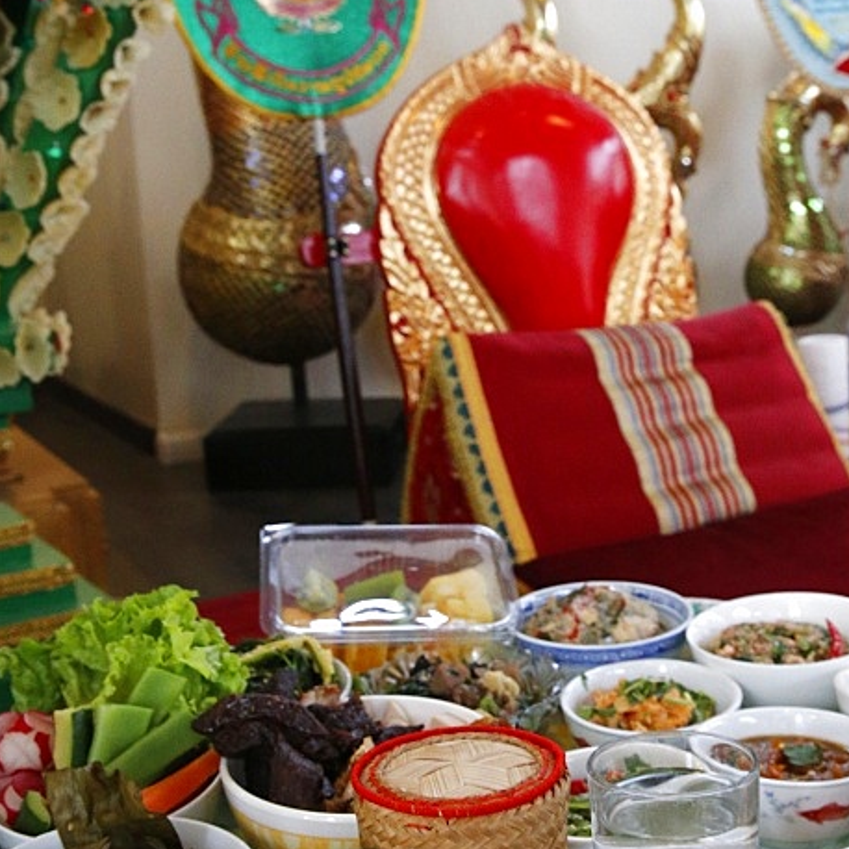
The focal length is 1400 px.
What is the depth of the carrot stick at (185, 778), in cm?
87.0
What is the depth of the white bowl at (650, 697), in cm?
106.9
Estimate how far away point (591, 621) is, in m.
1.169
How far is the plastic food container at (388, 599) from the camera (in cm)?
122.5
